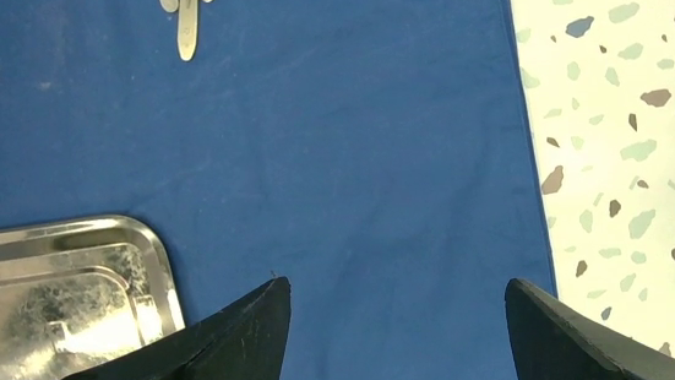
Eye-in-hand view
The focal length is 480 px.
Input: What is the Euclidean distance from the gripper fingertips to the blue cloth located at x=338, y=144?
A: 5.5 cm
B: 18.9 cm
C: 10.2 cm
Output: B
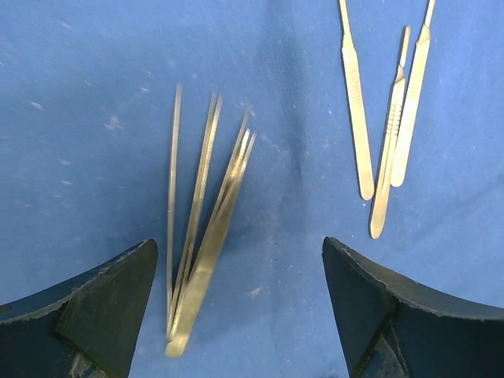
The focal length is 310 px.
Input: What is the Euclidean distance from the gripper fingertips to the blue cloth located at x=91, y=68?
A: 16.3 cm
B: 10.1 cm
Output: B
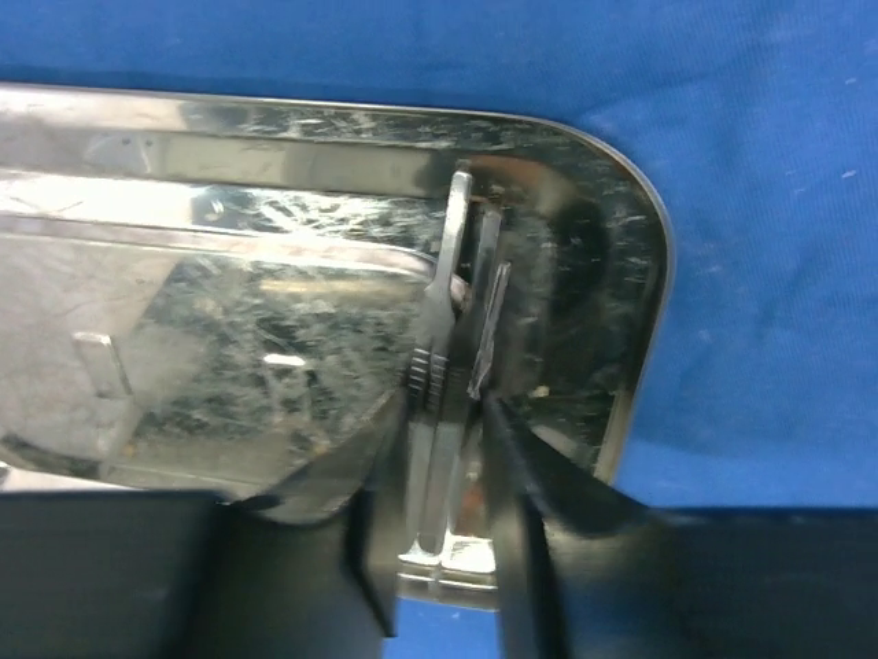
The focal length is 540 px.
Input: What is the Euclidean distance from the gripper fingertips to the blue cloth located at x=742, y=102?
A: 19.6 cm
B: 9.7 cm
C: 4.8 cm
D: 39.6 cm
Output: B
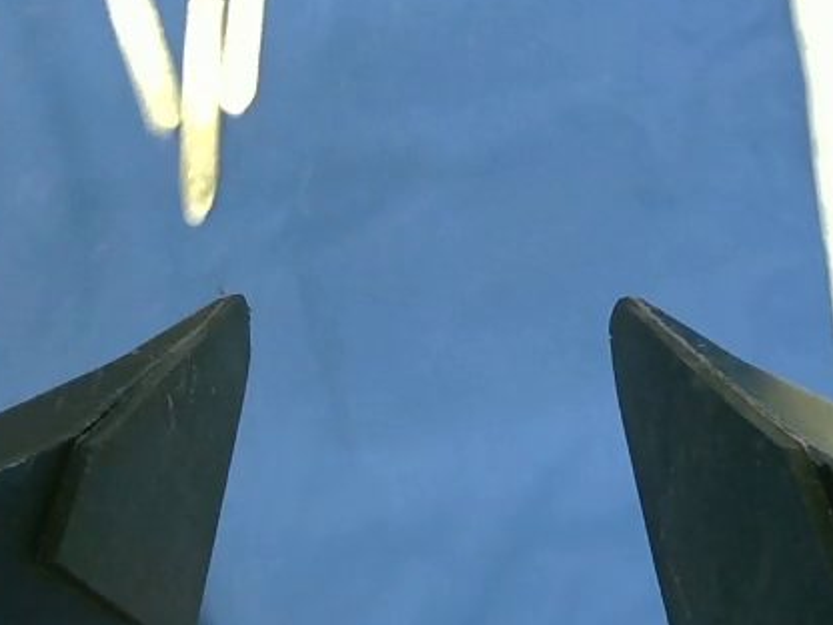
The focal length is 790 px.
Input: What is the Euclidean distance from the gripper fingertips to the blue cloth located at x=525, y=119?
A: 12.8 cm
B: 5.9 cm
C: 2.7 cm
D: 27.7 cm
Output: A
